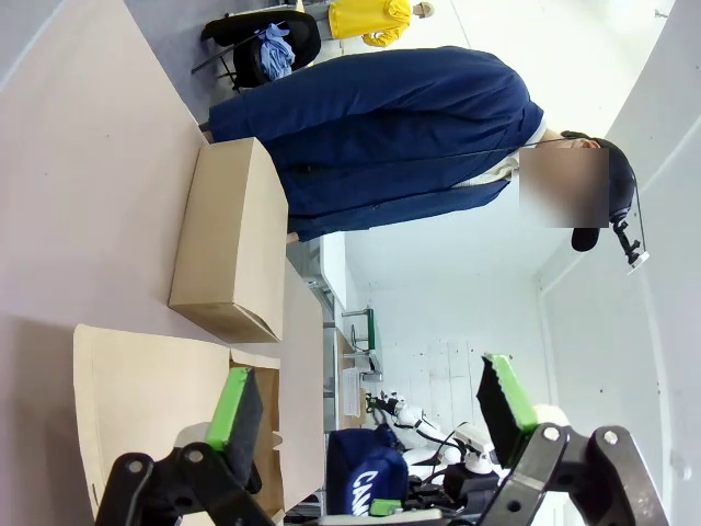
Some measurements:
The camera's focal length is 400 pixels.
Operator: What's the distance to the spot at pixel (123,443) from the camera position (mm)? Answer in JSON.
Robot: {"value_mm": 229}
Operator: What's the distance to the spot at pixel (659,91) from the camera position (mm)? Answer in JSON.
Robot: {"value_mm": 1898}
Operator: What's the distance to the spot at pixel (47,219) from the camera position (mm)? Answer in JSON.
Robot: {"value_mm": 249}
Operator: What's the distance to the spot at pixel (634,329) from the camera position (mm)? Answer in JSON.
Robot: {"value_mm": 2388}
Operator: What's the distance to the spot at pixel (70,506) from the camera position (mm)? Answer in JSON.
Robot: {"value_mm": 221}
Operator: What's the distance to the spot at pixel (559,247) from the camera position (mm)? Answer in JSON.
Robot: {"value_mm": 3589}
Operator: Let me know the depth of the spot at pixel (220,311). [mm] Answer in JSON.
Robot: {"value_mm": 441}
